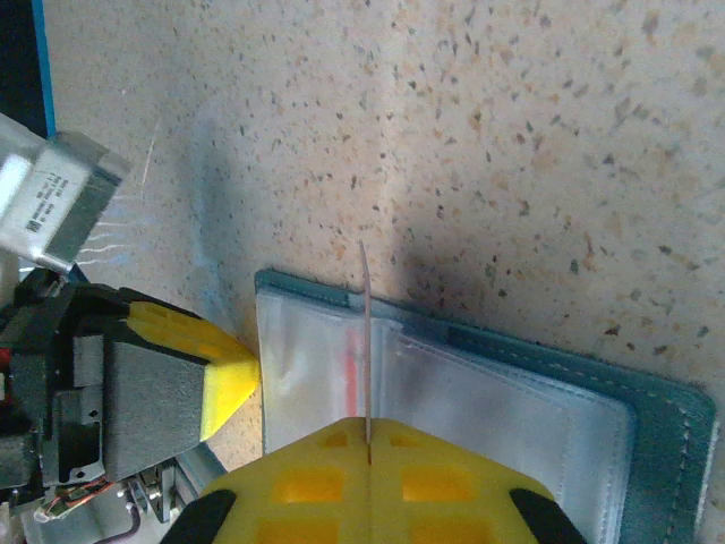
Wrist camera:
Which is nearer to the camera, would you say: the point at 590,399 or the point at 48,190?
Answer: The point at 590,399.
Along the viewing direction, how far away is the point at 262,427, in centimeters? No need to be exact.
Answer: Around 21 cm.
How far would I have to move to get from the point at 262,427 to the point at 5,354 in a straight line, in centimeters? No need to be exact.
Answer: Around 11 cm.
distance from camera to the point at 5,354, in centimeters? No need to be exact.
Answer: Around 13 cm.
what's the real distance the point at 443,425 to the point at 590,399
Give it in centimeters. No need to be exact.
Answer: Around 5 cm.
